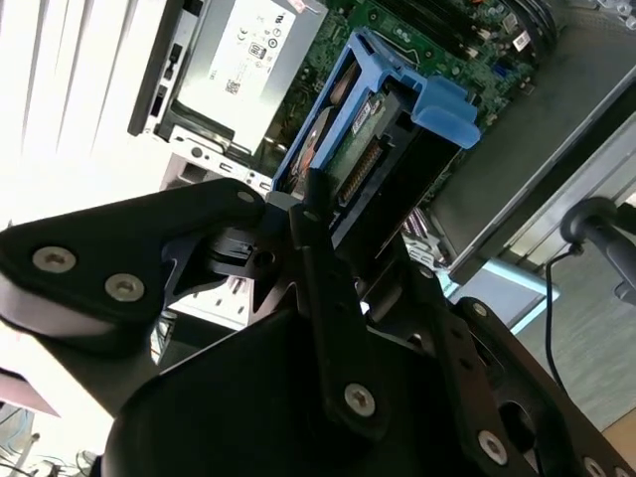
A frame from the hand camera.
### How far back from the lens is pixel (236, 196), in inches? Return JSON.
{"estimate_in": 4.3}

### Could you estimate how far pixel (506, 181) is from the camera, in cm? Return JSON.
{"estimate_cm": 39.6}

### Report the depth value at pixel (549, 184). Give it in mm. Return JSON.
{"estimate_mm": 360}

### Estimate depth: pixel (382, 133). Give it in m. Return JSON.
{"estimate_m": 0.122}

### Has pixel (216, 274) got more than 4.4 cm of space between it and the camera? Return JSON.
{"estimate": true}

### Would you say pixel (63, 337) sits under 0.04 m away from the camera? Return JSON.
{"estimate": false}

